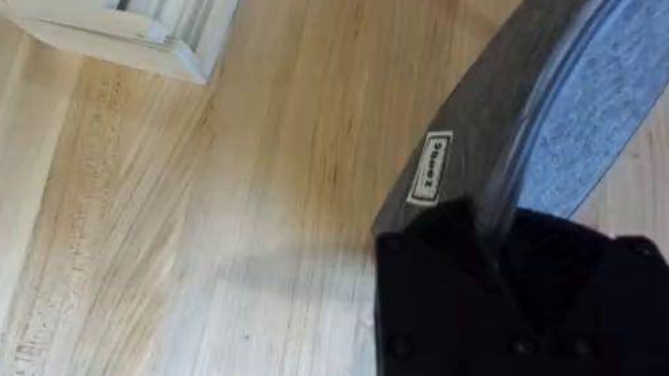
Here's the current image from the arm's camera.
The estimated depth of the surface at (x=204, y=355) from the camera is 27.2 cm.
The depth of the surface at (x=353, y=361) is 25.9 cm.
The depth of the surface at (x=329, y=80) is 29.7 cm.
The distance between the lens and the surface at (x=201, y=134) is 30.2 cm.
In this image, the depth of the surface at (x=131, y=331) is roughly 28.2 cm.
The z-distance from the camera to the surface at (x=296, y=246) is 27.7 cm.
Looking through the camera, the surface at (x=427, y=18) is about 29.6 cm away.
